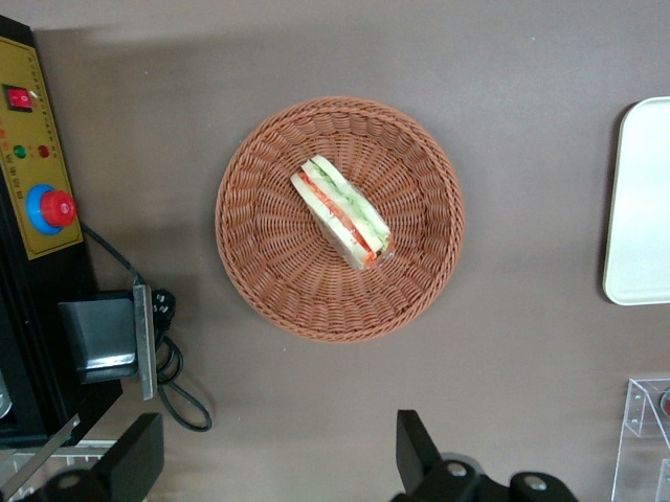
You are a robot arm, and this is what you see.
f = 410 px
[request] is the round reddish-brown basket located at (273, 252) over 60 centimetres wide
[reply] No.
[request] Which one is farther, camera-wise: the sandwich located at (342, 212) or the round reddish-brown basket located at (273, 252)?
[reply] The round reddish-brown basket.
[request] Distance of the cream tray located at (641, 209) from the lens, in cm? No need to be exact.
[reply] 52 centimetres.
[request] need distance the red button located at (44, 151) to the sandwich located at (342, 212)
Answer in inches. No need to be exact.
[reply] 14 inches.
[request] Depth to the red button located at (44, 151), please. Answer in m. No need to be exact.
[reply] 0.48 metres.
